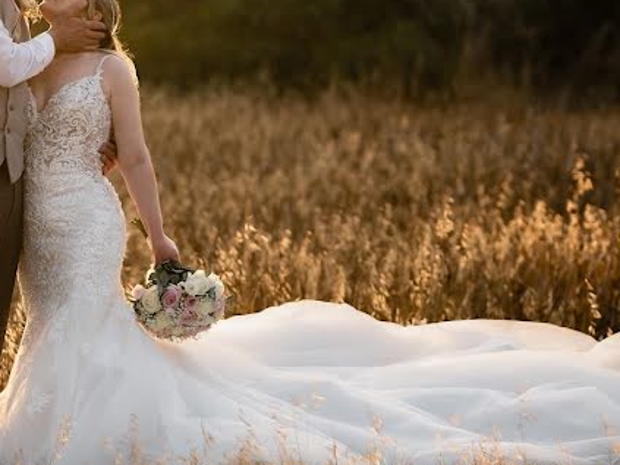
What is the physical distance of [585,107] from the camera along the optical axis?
47.5ft

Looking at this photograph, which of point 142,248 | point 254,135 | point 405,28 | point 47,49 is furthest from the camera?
point 405,28

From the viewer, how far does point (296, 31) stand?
62.1 feet

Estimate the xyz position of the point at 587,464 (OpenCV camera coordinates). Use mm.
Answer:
(1055, 885, 4850)

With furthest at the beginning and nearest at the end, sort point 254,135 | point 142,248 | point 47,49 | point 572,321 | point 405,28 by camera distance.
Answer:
point 405,28, point 254,135, point 142,248, point 572,321, point 47,49

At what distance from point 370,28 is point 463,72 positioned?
3843mm

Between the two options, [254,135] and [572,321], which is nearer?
[572,321]

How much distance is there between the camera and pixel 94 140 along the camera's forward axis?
4859mm

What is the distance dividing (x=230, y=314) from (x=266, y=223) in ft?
6.94

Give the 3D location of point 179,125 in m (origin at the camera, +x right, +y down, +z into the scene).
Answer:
(-1.45, -1.19, 13.45)

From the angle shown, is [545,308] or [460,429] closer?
[460,429]

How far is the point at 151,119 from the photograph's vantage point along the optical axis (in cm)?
1406

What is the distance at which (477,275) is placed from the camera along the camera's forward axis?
24.4 ft

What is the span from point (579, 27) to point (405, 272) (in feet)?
35.3

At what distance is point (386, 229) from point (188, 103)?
7.60m

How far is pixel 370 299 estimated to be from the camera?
23.3 ft

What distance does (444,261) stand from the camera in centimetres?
755

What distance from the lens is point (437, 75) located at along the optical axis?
646 inches

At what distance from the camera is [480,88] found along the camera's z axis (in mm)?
15212

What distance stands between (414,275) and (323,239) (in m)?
0.70

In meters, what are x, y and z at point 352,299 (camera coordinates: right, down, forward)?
(0.24, 0.39, 7.12)

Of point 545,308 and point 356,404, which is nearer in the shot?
point 356,404

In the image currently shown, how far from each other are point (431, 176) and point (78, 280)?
580 cm
